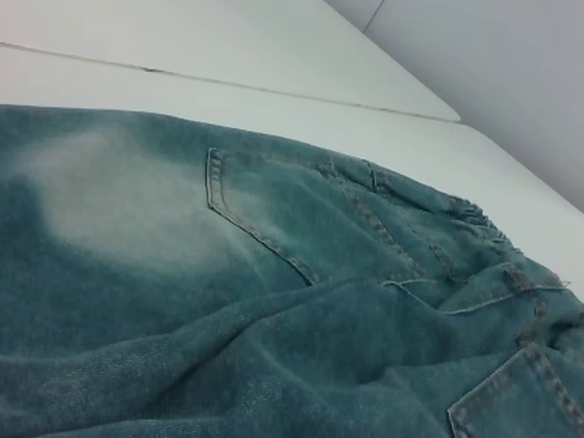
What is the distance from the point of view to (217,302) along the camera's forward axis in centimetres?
37.2

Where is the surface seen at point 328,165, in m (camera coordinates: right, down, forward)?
(0.024, -0.035, 0.568)

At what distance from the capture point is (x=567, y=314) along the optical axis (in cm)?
53.8

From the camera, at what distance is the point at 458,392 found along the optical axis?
397 mm

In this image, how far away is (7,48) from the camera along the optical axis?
1.549 feet

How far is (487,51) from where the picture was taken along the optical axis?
3.183 feet

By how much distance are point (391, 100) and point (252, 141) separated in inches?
13.27

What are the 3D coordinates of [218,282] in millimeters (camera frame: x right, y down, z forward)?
(-33, 29, 385)

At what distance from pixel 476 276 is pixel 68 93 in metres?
0.251

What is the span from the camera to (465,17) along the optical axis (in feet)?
3.225

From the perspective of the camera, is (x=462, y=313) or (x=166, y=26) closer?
(x=462, y=313)

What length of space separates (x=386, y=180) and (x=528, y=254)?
157 millimetres

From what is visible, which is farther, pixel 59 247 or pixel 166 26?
pixel 166 26

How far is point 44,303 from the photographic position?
1.016 ft

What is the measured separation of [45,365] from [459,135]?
66.5 centimetres

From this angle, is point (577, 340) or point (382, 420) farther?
point (577, 340)

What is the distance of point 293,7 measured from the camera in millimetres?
941

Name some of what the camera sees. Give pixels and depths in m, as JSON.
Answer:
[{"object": "shorts", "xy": [168, 306], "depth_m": 0.351}]
